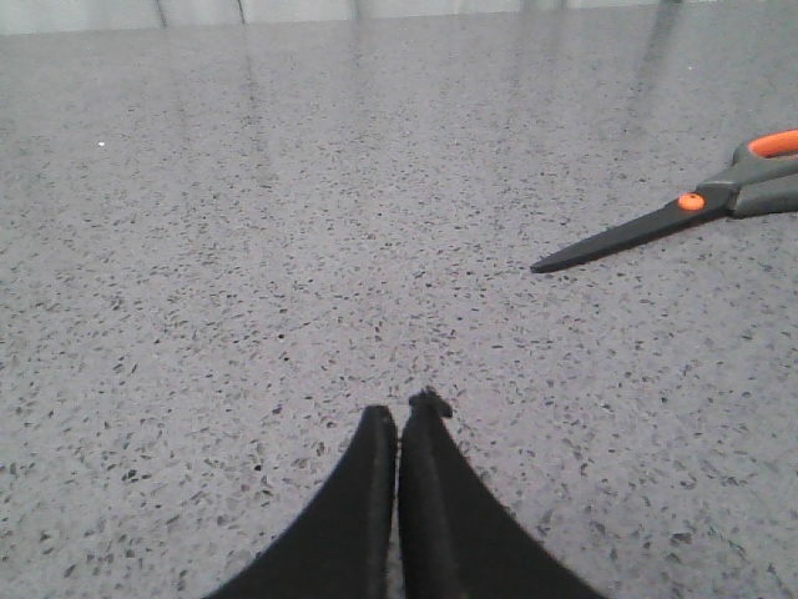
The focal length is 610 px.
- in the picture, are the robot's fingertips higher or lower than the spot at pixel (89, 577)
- higher
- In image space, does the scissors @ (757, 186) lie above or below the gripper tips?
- above
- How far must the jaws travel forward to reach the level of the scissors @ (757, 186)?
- about 15.8 centimeters
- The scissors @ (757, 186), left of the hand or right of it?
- right
